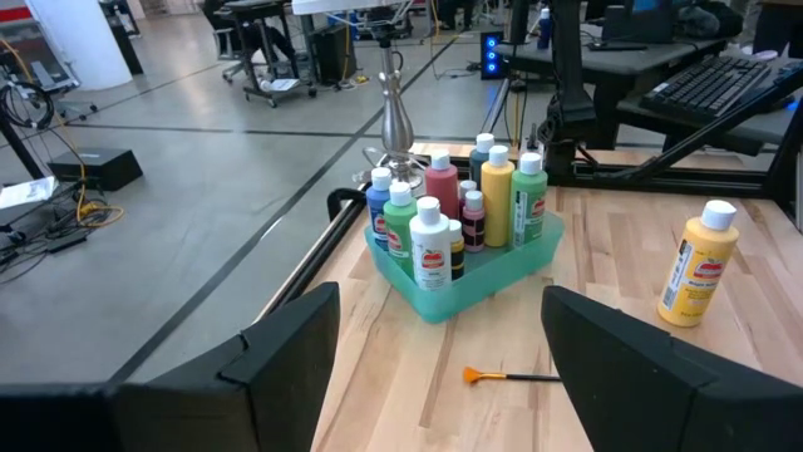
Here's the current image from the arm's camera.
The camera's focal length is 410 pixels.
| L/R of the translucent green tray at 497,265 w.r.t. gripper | right |
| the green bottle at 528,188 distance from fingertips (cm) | 44.3 |
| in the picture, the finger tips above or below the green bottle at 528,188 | below |
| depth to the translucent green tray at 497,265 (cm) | 49.5 |
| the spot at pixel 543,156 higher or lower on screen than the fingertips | higher |
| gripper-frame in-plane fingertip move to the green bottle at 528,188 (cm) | 14.7 to the right, then 7.4 down |
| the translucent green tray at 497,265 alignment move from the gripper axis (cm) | 10.1 to the right, then 15.5 down |
